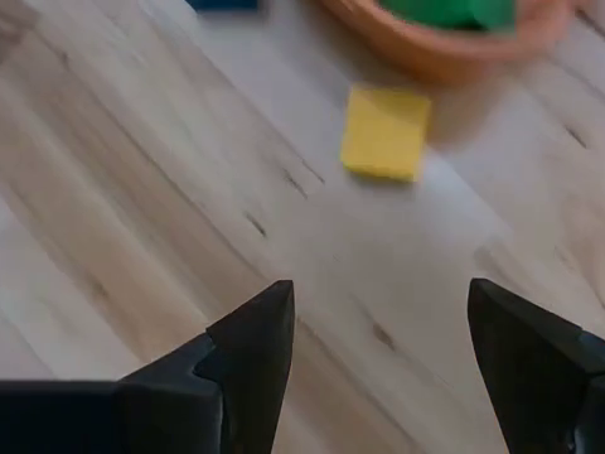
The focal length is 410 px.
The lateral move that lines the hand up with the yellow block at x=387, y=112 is 9 mm to the right.
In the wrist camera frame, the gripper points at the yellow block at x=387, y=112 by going up.
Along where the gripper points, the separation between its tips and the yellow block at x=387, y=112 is 73 mm.
